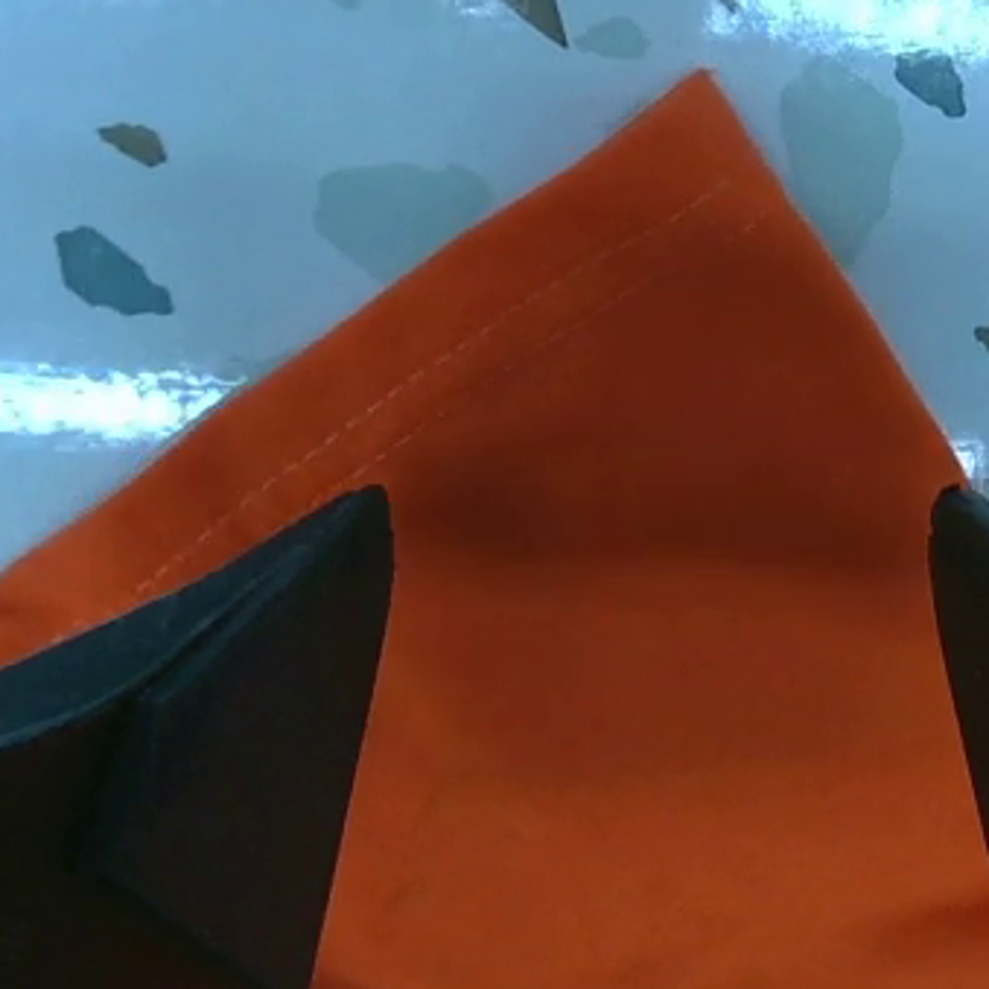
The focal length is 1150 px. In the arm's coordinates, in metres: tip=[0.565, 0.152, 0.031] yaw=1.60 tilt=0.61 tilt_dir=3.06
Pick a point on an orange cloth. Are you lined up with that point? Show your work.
Orange cloth: pixel (666, 827)
Going straight down, the gripper lands at: (652, 487)
Error right in the picture ~ 0.001 m
Error up in the picture ~ -0.056 m
Picture right, in the arm's axes = (cos(yaw), sin(yaw)) = (cos(1.60), sin(1.60)) = (-0.029, 1.000)
Picture up, in the arm's axes = (-sin(yaw), cos(yaw)) = (-1.000, -0.029)
Move = error right * picture right + error up * picture up = 0.001 * (-0.029, 1.000) + (-0.056) * (-1.000, -0.029) = (0.056, 0.003) m
Target = tip + move = (0.565, 0.152) + (0.056, 0.003) = (0.621, 0.155) m
Distance to move = sqrt(0.056**2 + 0.003**2) = 0.056 m
Lined up (within 0.02 m)? 0.056 >= 0.02, so no
